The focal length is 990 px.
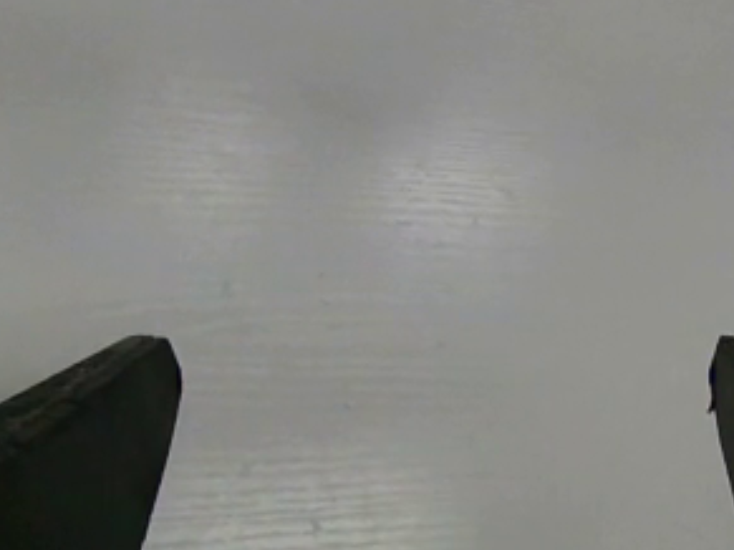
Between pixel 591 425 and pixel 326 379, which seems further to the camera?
pixel 591 425

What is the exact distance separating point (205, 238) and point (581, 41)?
158 mm

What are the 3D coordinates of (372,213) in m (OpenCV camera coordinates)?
(0.002, -0.020, 0.324)

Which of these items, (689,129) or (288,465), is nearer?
(288,465)

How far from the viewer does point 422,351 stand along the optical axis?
1.092 feet

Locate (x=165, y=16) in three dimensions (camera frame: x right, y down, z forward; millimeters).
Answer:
(-59, -76, 295)

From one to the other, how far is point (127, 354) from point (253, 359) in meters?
0.170

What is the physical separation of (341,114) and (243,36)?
0.039 metres

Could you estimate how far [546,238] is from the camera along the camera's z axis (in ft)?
1.157

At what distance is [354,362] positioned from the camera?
32.2 cm

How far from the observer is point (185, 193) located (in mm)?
299

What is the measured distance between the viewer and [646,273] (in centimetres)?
37.2

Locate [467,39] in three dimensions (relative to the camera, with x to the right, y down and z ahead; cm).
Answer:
(3.5, -8.1, 33.7)

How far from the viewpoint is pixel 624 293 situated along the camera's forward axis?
36.7cm

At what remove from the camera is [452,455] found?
13.32 inches

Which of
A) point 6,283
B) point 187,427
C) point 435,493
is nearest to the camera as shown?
point 6,283

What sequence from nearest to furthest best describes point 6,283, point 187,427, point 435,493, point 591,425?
1. point 6,283
2. point 187,427
3. point 435,493
4. point 591,425

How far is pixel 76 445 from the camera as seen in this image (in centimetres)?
12.0

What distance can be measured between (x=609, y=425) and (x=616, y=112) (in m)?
0.118

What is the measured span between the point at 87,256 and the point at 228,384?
0.056 meters

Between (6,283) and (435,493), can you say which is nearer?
(6,283)

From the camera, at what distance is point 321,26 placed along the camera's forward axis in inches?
12.41

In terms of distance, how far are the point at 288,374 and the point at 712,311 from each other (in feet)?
0.588
